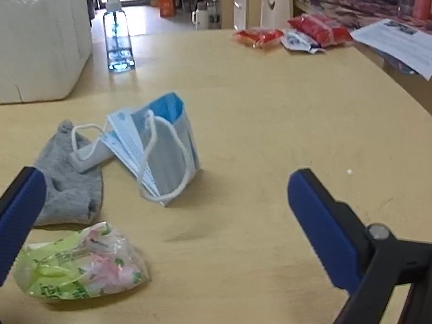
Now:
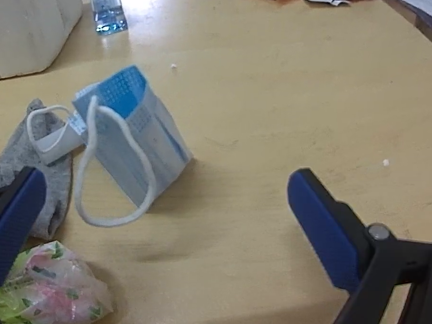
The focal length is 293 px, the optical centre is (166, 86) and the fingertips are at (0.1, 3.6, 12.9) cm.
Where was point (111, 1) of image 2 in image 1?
[122, 42]
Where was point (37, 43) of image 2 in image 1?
[61, 73]
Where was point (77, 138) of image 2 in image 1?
[108, 151]
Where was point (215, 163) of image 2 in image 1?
[218, 172]
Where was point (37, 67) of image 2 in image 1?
[58, 94]
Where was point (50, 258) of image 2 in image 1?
[101, 235]
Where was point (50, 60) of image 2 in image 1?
[69, 89]
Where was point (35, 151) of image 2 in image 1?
[69, 162]
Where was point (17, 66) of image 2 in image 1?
[39, 92]
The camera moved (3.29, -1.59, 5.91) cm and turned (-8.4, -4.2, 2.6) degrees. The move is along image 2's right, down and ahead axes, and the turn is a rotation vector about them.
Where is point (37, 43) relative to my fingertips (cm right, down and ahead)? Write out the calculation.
In image 1: (61, 73)
Lens distortion: too large to triangulate
Estimated depth ≈ 29.6 cm
Right of the camera ≈ -14.1 cm
Down from the camera ≈ -4.7 cm
From the fingertips = (right, down, depth) − fingertips = (-14.1, -4.7, 29.6) − (0.1, 3.6, 12.9) = (-14.2, -8.3, 16.7) cm
Is that point where the fingertips would close? no
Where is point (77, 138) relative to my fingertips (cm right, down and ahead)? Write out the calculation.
In image 1: (108, 151)
Lens distortion: small
With the camera's turn undone = (108, 151) rotated by (8.4, 4.2, -2.6) degrees = (133, 109)
Disparity in x = 133 − 77 = 56 px
Pixels from centre = 133 − 166 = -33 px
Depth = (focal length × move right − pixels from centre × move ahead) / disparity = (293 × 3.29 − (-33) × 5.91) / 56 = (963.97 − (-195.03)) / 56 = 1159 / 56 = 20.7 cm
Right of the camera ≈ -6.6 cm
Down from the camera ≈ 3.9 cm
From the fingertips = (right, down, depth) − fingertips = (-6.6, 3.9, 20.7) − (0.1, 3.6, 12.9) = (-6.7, 0.3, 7.8) cm
Is that point where the fingertips would close? no
